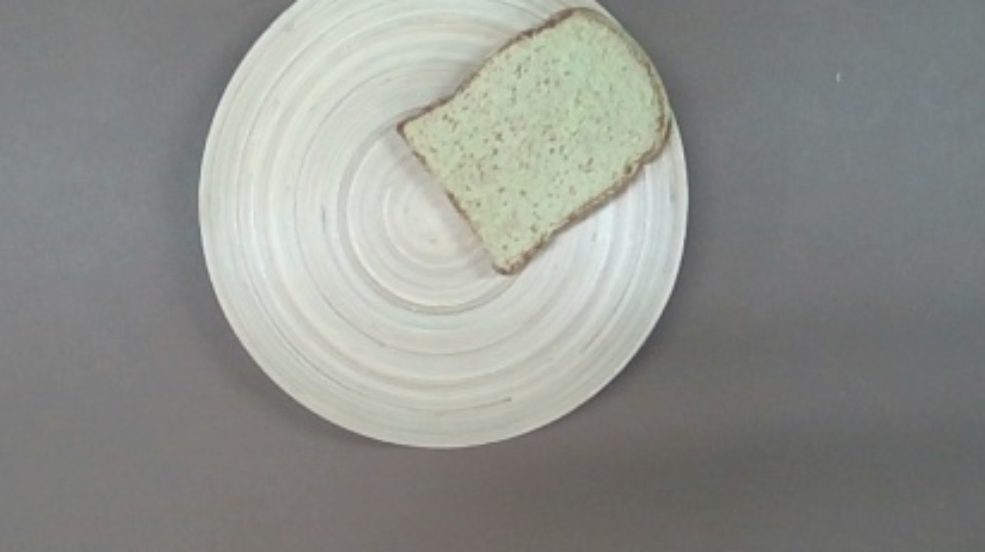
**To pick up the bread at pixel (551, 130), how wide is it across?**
141 millimeters

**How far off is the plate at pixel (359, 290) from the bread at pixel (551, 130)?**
157 millimeters

